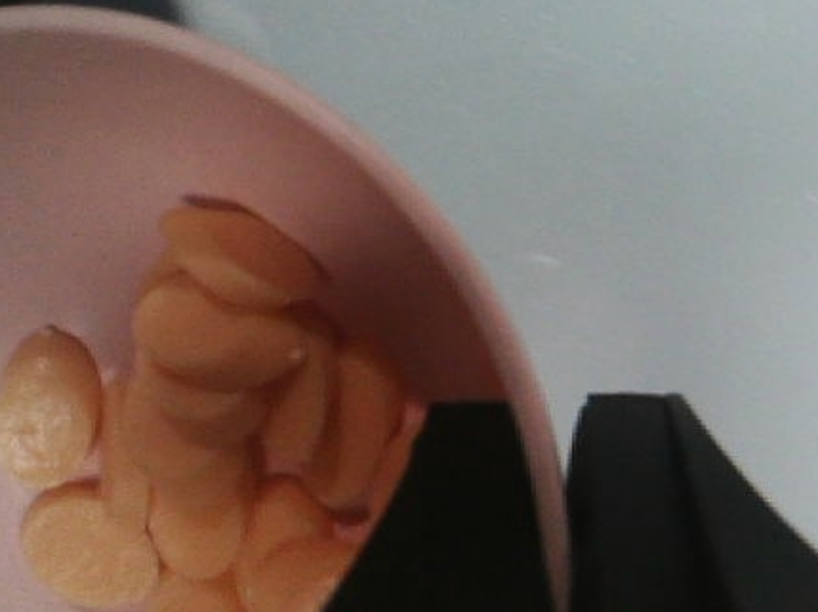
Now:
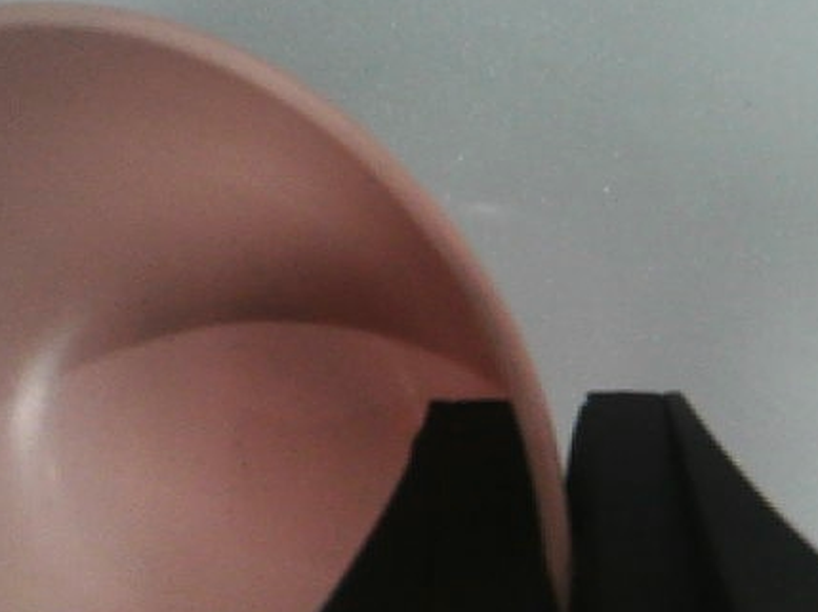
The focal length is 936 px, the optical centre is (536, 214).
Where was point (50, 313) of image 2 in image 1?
hidden
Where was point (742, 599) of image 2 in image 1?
on the gripper
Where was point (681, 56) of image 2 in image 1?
out of view
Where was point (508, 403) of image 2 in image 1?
on the gripper
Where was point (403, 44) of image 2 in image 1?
out of view
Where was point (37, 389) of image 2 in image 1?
hidden
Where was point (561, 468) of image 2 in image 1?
on the gripper
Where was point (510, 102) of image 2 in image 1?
out of view
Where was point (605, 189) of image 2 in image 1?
out of view
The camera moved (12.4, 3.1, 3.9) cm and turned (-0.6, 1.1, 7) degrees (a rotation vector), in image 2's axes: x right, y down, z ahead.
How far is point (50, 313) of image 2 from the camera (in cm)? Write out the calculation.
In image 1: hidden, so can't triangulate
Estimated depth ≈ 16.1 cm
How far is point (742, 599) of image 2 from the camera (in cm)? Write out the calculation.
In image 1: it moves with the camera, so can't triangulate
Estimated depth ≈ 7.6 cm
